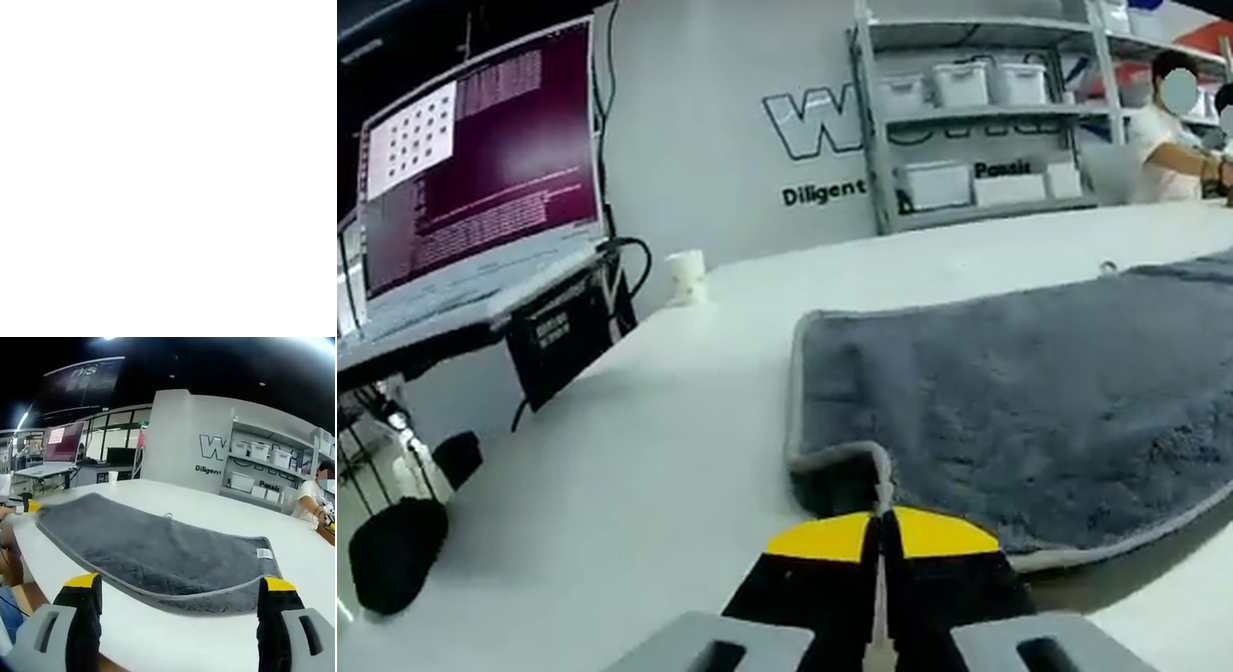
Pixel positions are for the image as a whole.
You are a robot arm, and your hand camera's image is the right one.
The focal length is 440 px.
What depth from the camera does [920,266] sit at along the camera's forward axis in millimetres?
639

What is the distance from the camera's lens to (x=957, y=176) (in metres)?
2.261

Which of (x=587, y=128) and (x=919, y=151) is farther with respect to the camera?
(x=919, y=151)

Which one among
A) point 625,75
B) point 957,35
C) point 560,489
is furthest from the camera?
point 625,75

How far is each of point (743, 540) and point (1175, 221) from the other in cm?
105.8

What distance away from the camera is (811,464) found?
0.195 metres

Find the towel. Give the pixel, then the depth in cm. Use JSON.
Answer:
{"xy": [1114, 381], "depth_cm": 19.2}

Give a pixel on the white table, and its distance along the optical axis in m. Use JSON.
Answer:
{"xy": [602, 508], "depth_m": 0.214}

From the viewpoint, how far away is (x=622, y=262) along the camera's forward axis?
9.076 feet

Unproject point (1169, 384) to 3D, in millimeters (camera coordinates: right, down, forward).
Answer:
(209, 30, 171)

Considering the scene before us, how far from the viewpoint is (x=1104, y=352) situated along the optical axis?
0.219 m

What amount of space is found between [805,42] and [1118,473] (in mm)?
3031

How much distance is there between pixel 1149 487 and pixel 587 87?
1.674 feet

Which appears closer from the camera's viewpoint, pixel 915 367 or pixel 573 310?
pixel 915 367

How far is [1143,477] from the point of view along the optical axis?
12.0 centimetres

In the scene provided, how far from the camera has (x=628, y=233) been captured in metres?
2.769

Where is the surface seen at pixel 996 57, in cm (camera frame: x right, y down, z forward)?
(138.1, -196.2, 232.1)

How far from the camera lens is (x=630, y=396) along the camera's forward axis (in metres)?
0.370

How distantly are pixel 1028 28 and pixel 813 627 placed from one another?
2930 mm
